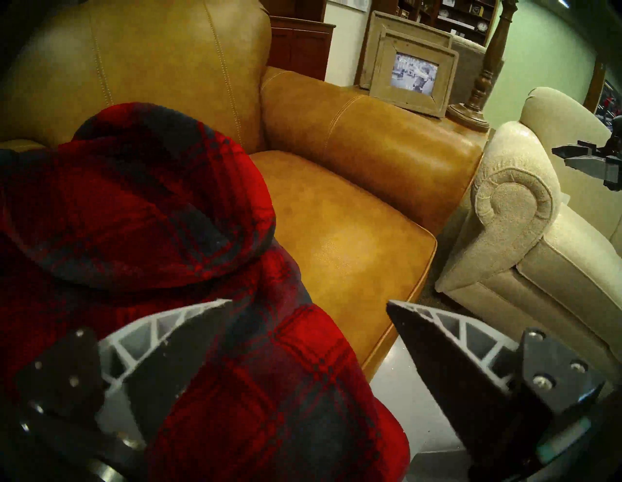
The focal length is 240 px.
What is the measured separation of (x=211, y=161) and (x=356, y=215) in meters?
0.369

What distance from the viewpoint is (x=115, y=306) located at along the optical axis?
0.456 ft

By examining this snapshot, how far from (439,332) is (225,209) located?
0.139m

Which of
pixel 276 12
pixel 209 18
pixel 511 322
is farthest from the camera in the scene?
pixel 276 12

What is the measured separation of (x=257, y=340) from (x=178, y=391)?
0.114 meters

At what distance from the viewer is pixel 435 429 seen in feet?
1.859

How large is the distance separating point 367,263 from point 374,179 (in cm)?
24.3

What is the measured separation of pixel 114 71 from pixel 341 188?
1.771 feet

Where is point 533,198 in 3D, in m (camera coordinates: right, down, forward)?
(0.610, -0.111, 0.546)

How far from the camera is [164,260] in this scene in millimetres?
139

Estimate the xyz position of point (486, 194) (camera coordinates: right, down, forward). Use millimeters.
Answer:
(515, -132, 632)

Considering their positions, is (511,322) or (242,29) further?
(511,322)

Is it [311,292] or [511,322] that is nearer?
[311,292]

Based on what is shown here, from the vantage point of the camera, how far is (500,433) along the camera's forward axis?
1.73 inches

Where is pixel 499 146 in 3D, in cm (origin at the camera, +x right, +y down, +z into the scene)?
(60.1, -29.6, 65.6)

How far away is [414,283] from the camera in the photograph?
436 mm

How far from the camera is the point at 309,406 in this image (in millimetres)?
139

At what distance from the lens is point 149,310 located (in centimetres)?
14.8

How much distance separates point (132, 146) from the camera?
17.7cm

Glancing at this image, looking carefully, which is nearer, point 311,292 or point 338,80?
point 311,292

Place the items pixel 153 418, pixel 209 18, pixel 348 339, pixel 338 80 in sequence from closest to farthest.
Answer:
1. pixel 153 418
2. pixel 348 339
3. pixel 209 18
4. pixel 338 80

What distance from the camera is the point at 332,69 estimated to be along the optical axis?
8.013ft

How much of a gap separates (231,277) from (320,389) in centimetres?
11.7
